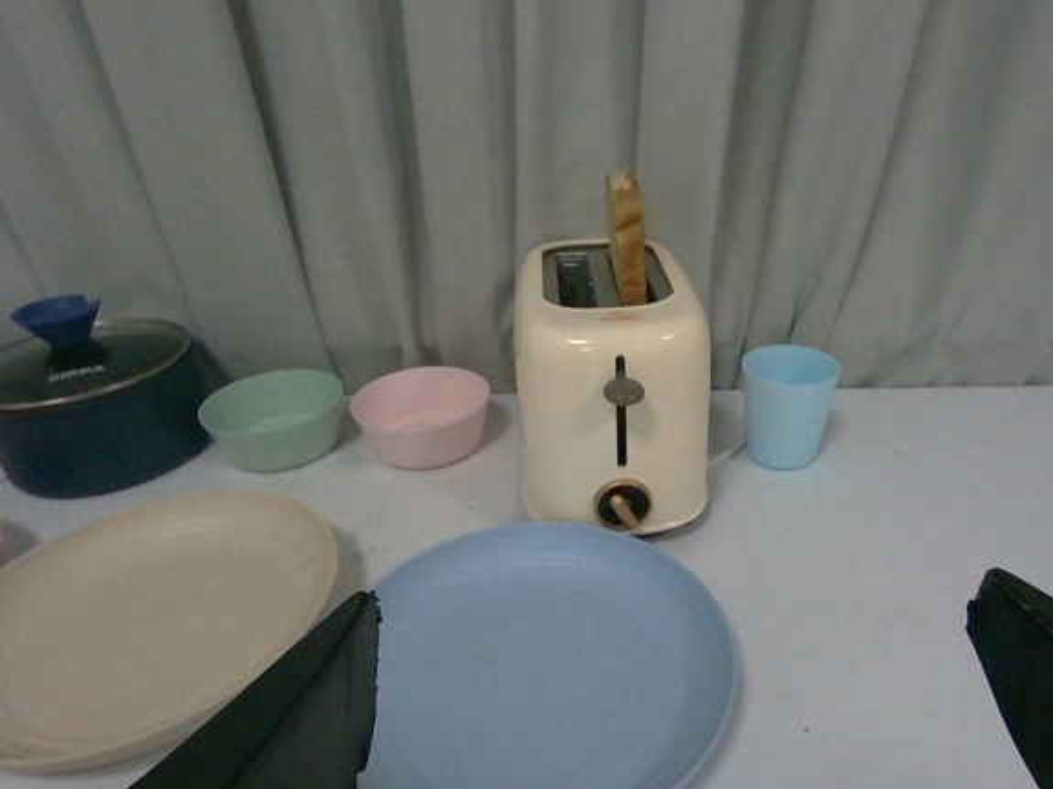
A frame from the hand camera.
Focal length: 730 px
Operator: Shifting my gaze from the light blue cup to the cream toaster in this shot, do my eyes move right or left?
Robot: Left.
Operator: Which way does the cream toaster slide in the picture if it's pulled toward the light blue cup, left or right?
Robot: Right.
Operator: Would you need to subtract from the beige plate @ (140, 617)'s x-coordinate to reach the centre's x?
Robot: No.
